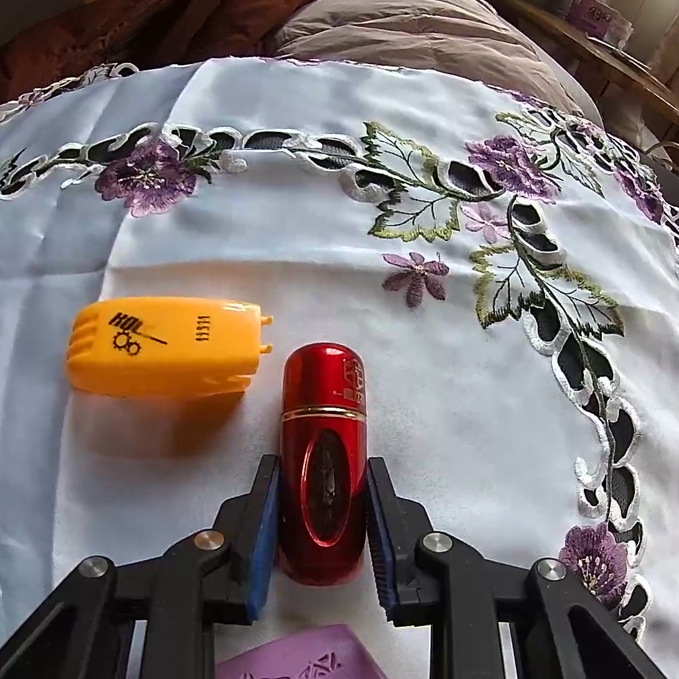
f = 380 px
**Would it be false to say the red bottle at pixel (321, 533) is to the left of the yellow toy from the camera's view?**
Yes

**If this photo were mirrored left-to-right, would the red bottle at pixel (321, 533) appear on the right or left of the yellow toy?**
Left

